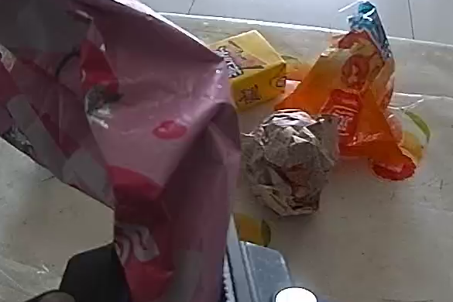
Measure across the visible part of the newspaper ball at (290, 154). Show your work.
True span ≈ 7.2 cm
Endpoints: (290, 111), (290, 214)
Span in the image = 214 - 111 = 103 px
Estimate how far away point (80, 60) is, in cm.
9.4
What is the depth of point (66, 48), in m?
0.094
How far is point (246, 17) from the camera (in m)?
1.209
